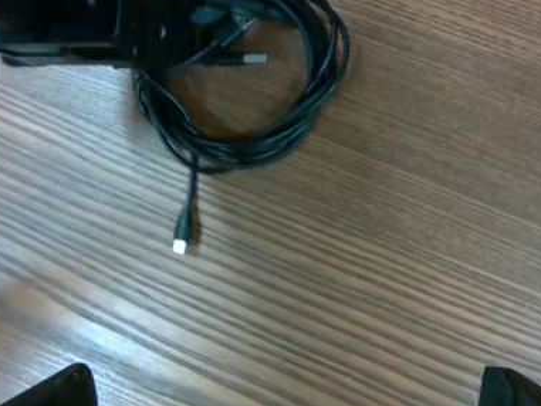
> depth from camera for the surface at (490,237)
The camera's distance to the surface at (490,237) comes out to 25.6 centimeters.
> As seen in the photo, which lies farther from the camera: the surface at (511,202) or the surface at (111,7)?
Of the pair the surface at (511,202) and the surface at (111,7), the one farther out is the surface at (511,202).
> please estimate depth for the surface at (453,330)
The surface at (453,330) lies at roughly 25.8 centimeters from the camera.
> depth of the surface at (307,158)
The surface at (307,158) sits 27.8 centimeters from the camera.
> Estimate the distance from the camera to the surface at (284,33).
Relative to the camera, the surface at (284,33) sits at a depth of 28.3 centimeters.
